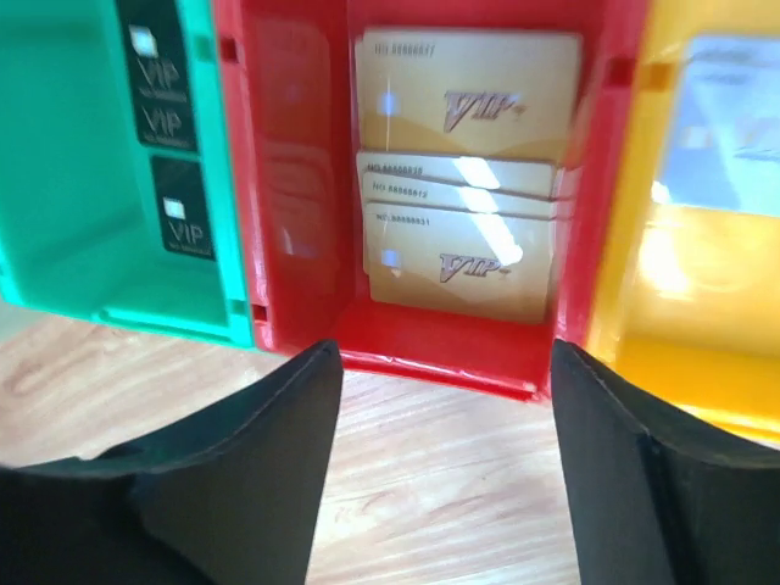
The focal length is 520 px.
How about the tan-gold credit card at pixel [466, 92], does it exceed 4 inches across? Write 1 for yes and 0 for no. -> 0
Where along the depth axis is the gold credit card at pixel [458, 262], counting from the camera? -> 9.6 inches.
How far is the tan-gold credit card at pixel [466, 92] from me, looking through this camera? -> 8.2 inches.
